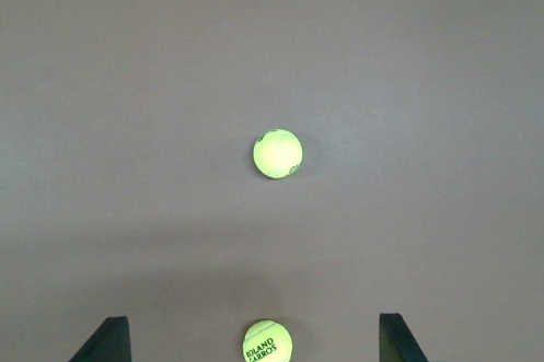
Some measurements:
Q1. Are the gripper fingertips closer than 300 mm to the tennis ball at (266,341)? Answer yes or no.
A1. no

